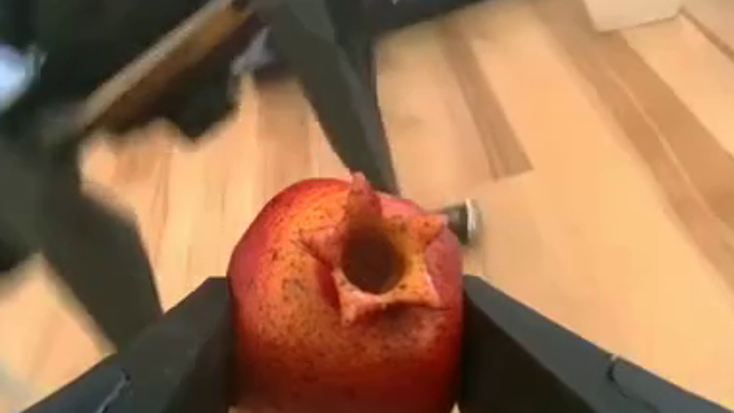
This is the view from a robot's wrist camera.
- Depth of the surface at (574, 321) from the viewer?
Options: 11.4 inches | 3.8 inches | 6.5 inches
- 11.4 inches
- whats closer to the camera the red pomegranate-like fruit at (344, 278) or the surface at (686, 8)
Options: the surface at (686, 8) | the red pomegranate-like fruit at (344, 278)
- the red pomegranate-like fruit at (344, 278)
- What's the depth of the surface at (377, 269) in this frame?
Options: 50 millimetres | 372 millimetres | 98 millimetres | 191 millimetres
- 98 millimetres
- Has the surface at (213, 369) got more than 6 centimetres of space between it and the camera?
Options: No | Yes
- Yes
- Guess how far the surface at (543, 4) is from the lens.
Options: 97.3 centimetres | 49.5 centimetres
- 49.5 centimetres
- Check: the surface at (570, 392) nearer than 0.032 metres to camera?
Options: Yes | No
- No
